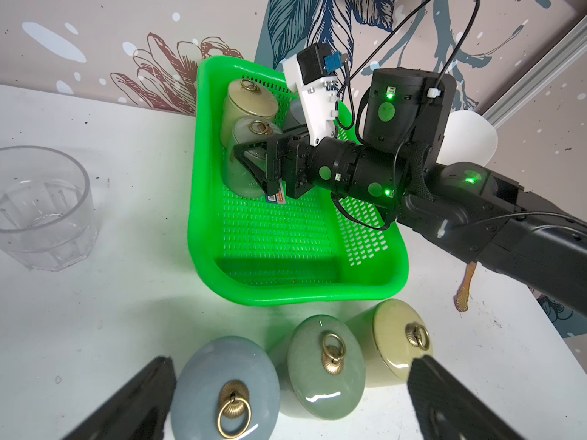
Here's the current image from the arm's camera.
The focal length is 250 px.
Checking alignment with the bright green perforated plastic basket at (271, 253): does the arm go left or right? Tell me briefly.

Left, judging by the image.

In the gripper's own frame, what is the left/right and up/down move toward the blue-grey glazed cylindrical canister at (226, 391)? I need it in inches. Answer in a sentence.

Aligning the claw with the blue-grey glazed cylindrical canister at (226, 391) in the tool frame takes 1.9 in to the left and 3.7 in down.

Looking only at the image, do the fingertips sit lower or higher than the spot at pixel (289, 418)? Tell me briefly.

In the image, the fingertips appear higher than the spot at pixel (289, 418).

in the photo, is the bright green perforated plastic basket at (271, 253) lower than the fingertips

No.

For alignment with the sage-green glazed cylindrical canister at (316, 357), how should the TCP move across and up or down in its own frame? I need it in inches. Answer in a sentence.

In the end effector's frame, pointing the fingers straight at the sage-green glazed cylindrical canister at (316, 357) calls for a shift of 0.8 in to the right and 4.3 in down.

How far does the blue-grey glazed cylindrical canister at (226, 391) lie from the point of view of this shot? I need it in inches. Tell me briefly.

Maybe 7.1 in.

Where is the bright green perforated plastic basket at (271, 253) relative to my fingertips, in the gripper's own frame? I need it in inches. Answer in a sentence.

It's 1.2 in to the left, 4.5 in down and 9.5 in forward in the gripper's frame.

